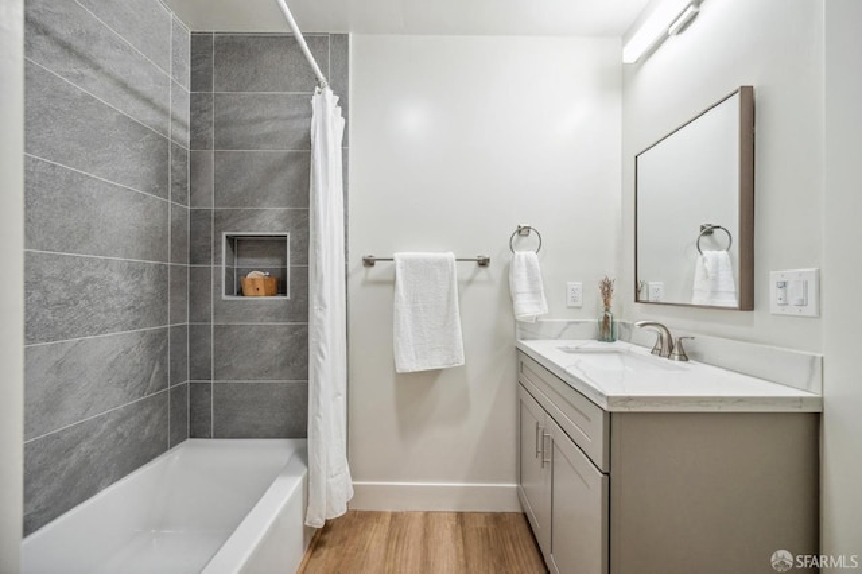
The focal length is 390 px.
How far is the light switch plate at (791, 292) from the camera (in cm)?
105.4
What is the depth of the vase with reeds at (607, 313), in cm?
194.0
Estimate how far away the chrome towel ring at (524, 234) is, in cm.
199.2
